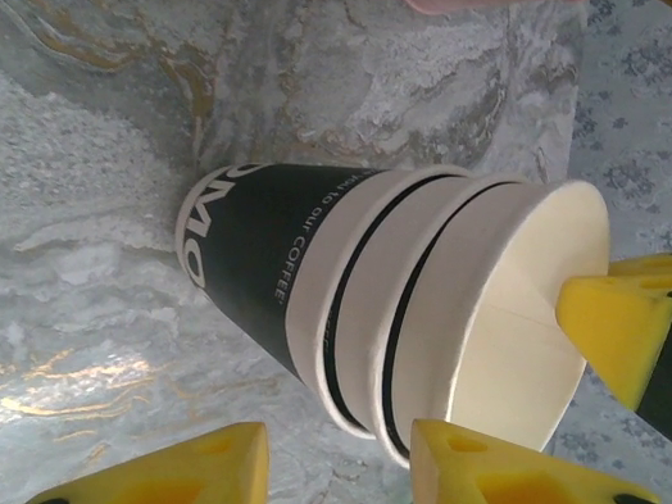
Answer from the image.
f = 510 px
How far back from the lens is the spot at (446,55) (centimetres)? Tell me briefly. Estimated at 32.7 cm.
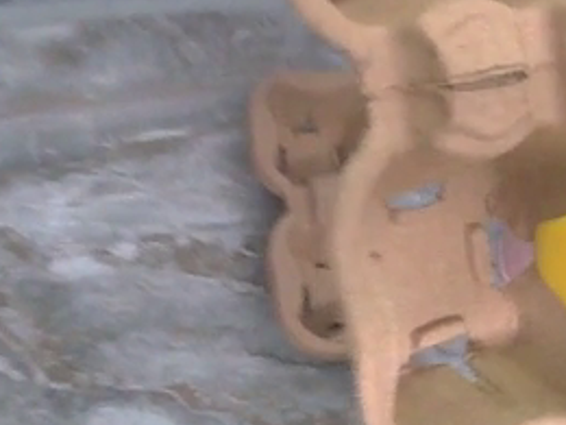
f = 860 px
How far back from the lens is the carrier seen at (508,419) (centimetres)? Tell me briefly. Estimated at 22.2 cm.
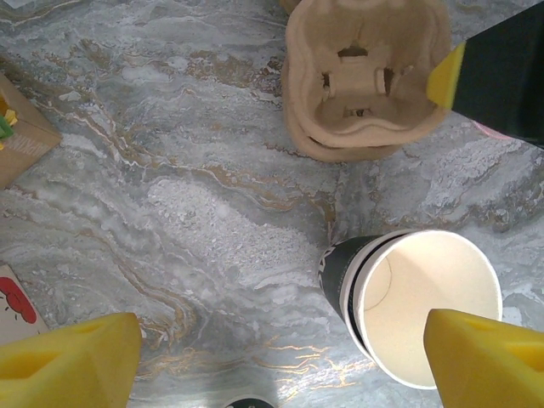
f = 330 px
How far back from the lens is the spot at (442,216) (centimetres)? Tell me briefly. Estimated at 32.7 cm.
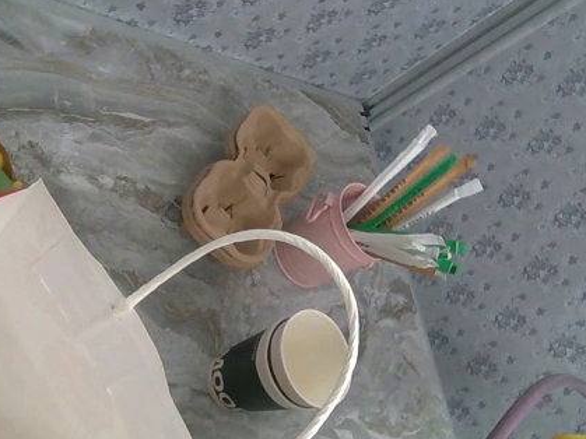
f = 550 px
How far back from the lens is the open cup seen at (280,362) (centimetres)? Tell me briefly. Estimated at 45.0 cm.
